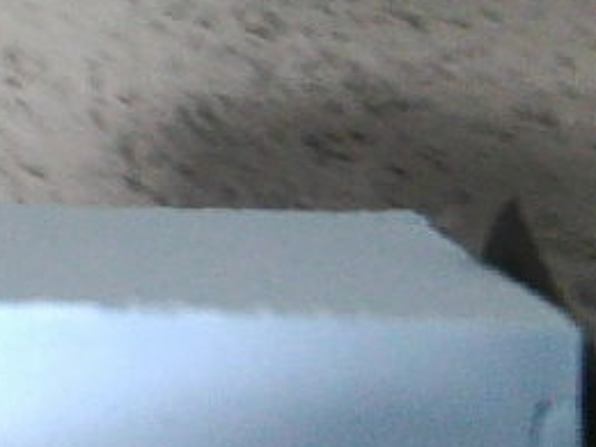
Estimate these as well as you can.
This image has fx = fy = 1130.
Q: Compare the depth of pixel <331, 189> and pixel <255, 438>; which is closer to the camera?
A: pixel <255, 438>
Q: How much larger is the depth of pixel <386, 14> than that of pixel <166, 372> in centimeters? Digits only.
A: 10.8
Q: Camera distance of pixel <122, 24> in centimeters? Digits only.
A: 19.1
